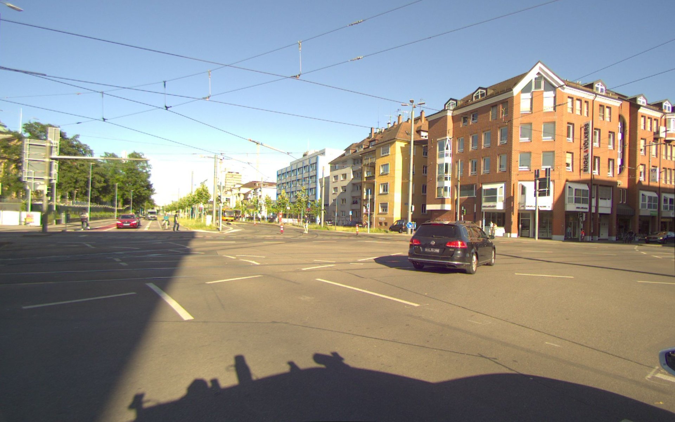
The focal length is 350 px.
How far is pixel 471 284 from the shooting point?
7862 mm

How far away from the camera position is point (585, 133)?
3963 cm

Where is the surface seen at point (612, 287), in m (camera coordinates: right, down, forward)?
(6.29, 1.63, 8.00)

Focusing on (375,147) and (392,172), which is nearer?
(392,172)

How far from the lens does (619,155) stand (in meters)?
46.6

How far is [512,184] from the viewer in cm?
4107

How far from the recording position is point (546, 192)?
37075 mm

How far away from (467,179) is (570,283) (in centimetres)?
4057

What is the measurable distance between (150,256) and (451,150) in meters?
45.6

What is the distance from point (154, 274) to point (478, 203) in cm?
4353

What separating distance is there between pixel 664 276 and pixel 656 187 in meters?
51.6

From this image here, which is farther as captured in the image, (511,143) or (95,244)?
(511,143)

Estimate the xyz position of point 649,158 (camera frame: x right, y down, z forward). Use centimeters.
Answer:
(4217, -724, 4711)

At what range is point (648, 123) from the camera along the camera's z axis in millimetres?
46900

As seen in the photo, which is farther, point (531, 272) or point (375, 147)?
point (375, 147)

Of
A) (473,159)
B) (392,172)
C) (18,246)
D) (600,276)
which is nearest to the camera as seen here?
(600,276)

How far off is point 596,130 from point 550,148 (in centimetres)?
811

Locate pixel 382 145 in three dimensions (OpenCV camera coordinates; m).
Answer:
(7.56, -11.80, 62.05)

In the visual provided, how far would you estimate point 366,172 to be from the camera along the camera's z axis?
2831 inches

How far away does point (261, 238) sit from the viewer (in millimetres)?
19920

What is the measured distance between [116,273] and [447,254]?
25.6 ft

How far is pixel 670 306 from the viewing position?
6.14 meters

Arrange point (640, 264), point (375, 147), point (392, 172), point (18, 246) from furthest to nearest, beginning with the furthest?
point (375, 147) → point (392, 172) → point (640, 264) → point (18, 246)
